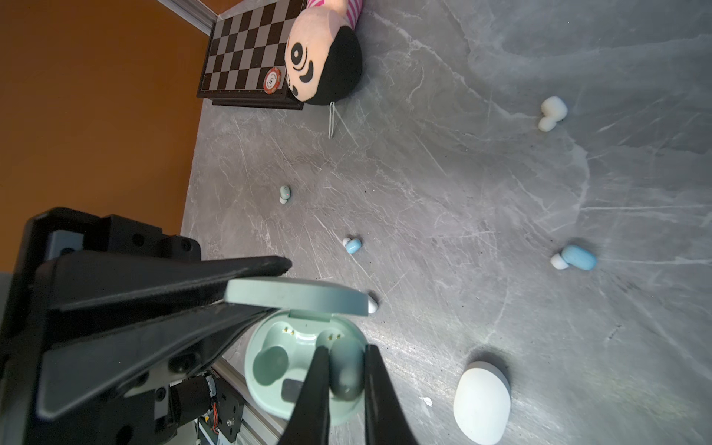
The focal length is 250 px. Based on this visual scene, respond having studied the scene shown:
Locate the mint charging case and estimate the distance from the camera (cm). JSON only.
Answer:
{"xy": [270, 363], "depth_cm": 11.3}

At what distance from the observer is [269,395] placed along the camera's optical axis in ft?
0.352

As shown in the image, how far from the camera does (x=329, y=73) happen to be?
0.973 feet

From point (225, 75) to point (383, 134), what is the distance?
0.379 m

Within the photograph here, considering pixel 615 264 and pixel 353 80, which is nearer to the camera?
pixel 615 264

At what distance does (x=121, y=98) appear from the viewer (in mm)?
554

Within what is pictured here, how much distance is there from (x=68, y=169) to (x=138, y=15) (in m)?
0.355

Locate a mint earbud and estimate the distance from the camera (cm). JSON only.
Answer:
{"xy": [347, 372], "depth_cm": 8.4}

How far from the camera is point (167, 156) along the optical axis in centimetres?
63.1

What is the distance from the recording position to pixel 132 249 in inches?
5.09

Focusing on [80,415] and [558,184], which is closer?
[80,415]

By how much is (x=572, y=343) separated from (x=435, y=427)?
0.493 feet

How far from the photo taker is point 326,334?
0.362ft

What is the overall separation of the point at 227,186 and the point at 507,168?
0.496m

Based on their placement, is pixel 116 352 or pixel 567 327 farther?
pixel 567 327

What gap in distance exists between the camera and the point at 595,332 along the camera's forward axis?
197 millimetres

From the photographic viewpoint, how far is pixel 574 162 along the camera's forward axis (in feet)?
0.706

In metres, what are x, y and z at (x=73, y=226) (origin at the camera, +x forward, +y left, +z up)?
(0.114, 0.125, -0.005)

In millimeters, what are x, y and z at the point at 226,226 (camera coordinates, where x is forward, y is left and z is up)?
(511, 248, -21)
